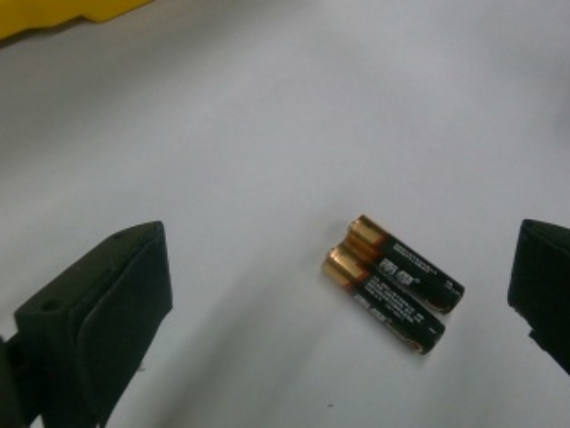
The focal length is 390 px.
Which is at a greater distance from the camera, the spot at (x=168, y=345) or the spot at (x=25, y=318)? spot at (x=168, y=345)
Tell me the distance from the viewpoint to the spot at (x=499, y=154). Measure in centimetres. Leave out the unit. 20.5
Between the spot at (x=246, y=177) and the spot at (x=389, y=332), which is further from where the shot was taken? spot at (x=246, y=177)
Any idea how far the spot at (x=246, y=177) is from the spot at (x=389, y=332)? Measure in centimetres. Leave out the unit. 8.8
